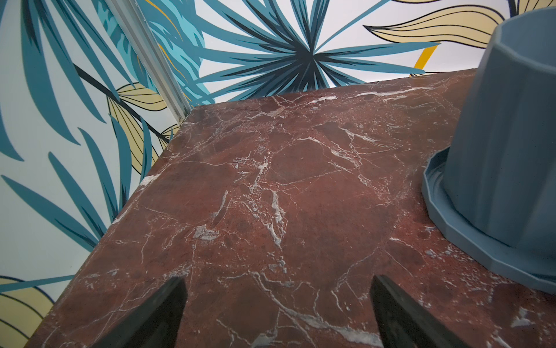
What's the depth of pixel [52, 171] in this frame? Tell me briefly. Depth: 250mm.
Distance, pixel [407, 155] to pixel [251, 248]? Tell me briefly. That's roughly 210mm.
Is pixel [389, 132] nearer the camera than pixel [235, 107] is? yes
I want to know how far pixel [482, 305] is from the camera. Tell me briefly. About 137mm from the camera.
Figure out the depth difference between pixel [407, 155] and the closer pixel [251, 248]
Tell me briefly. It's 41mm farther away.
Please give distance of pixel [482, 305] from pixel [235, 107]. Tell me briefly. About 413mm apart.
So how far is pixel [52, 171] from pixel [389, 132]? Tell me briefly. approx 448mm
